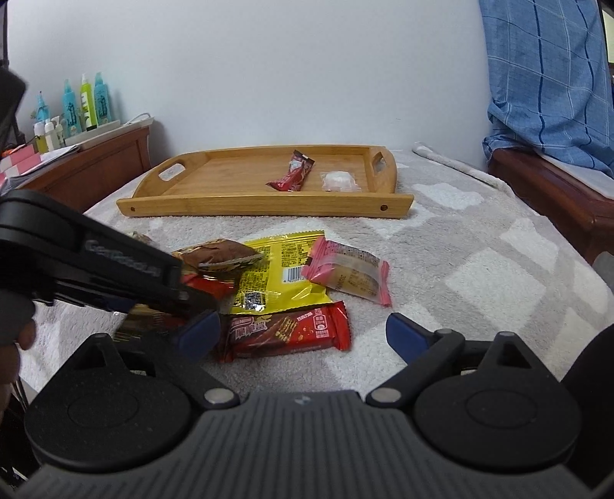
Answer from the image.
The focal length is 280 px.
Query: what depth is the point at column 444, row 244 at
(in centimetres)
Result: It's about 25.7 centimeters away.
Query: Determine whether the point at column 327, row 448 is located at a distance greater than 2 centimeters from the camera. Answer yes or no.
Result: Yes
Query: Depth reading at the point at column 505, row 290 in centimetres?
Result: 20.2 centimeters.
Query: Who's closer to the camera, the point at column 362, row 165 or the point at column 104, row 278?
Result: Going with the point at column 104, row 278.
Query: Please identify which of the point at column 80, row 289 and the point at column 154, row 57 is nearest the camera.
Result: The point at column 80, row 289, by the look of it.
